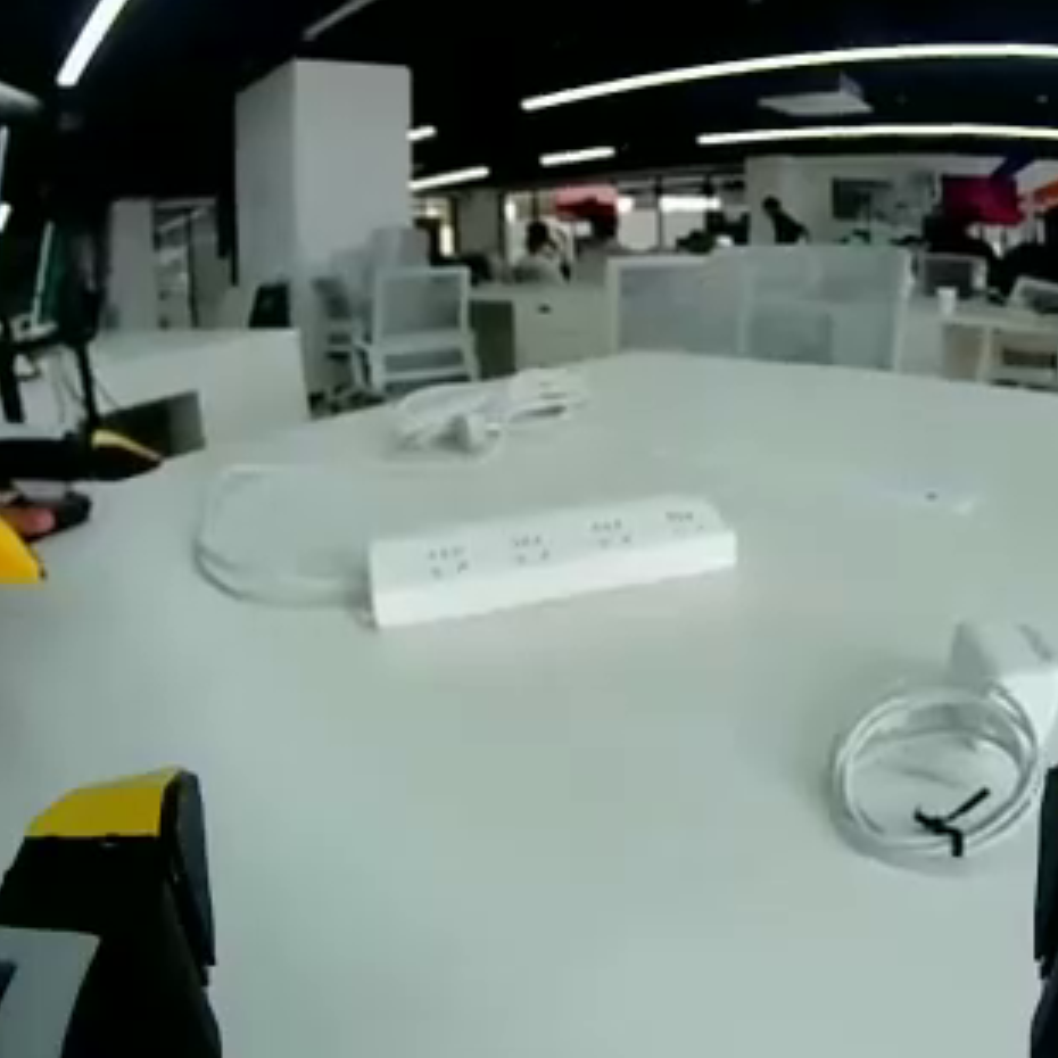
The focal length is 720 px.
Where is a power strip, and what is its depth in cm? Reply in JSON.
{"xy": [551, 564], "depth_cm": 37.0}
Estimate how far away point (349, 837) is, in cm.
21.0
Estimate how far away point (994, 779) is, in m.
0.22
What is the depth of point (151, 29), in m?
3.23
